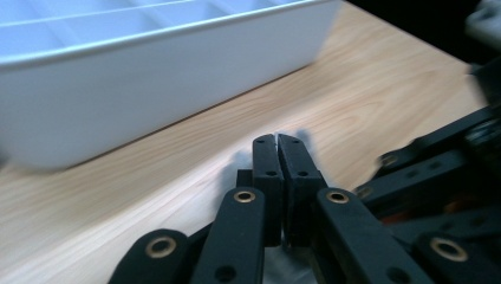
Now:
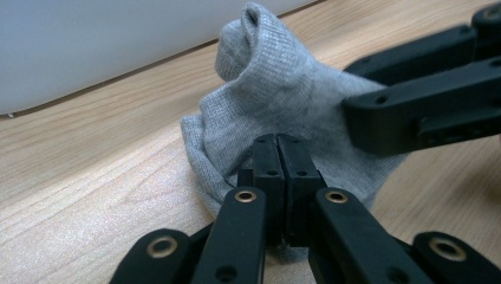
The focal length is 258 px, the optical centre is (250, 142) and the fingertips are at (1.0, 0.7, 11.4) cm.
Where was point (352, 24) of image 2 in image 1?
[323, 89]
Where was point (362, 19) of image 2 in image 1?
[332, 84]
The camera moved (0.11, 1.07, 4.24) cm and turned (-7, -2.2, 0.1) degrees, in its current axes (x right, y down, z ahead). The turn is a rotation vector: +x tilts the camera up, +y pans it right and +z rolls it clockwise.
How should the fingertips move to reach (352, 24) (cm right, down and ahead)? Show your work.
Match in image 1: (323, 89)
Lens distortion: small
Corrected for the turn = (323, 89) rotated by (7, 2.2, -0.1) degrees = (336, 54)
Disparity in y = 54 - 24 = 30 px
Pixels from centre = 54 - 142 = -88 px
Depth = (focal length * move down - pixels from centre * move ahead) / disparity = (258 * 1.07 - (-88) * 4.24) / 30 = (276.06 - (-373.12)) / 30 = 649.18 / 30 = 21.6 cm
Right of the camera = (x - centre x) * depth / focal length = (352 - 250) * 21.6 / 258 = 8.5 cm
Down from the camera = (y - centre y) * depth / focal length = (24 - 142) * 21.6 / 258 = -9.9 cm
From the fingertips = (right, down, depth) - fingertips = (8.5, -9.9, 21.6) - (1.0, 0.7, 11.4) = (7.5, -10.6, 10.2) cm
Would the fingertips close on that exact spot? no
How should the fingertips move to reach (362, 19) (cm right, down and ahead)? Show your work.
Match in image 1: (332, 84)
Lens distortion: small
Corrected for the turn = (332, 84) rotated by (7, 2.2, -0.1) degrees = (346, 49)
Disparity in y = 49 - 19 = 30 px
Pixels from centre = 49 - 142 = -93 px
Depth = (focal length * move down - pixels from centre * move ahead) / disparity = (258 * 1.07 - (-93) * 4.24) / 30 = (276.06 - (-394.32)) / 30 = 670.38 / 30 = 22.3 cm
Right of the camera = (x - centre x) * depth / focal length = (362 - 250) * 22.3 / 258 = 9.7 cm
Down from the camera = (y - centre y) * depth / focal length = (19 - 142) * 22.3 / 258 = -10.6 cm
From the fingertips = (right, down, depth) - fingertips = (9.7, -10.6, 22.3) - (1.0, 0.7, 11.4) = (8.7, -11.3, 10.9) cm
Would the fingertips close on that exact spot? no
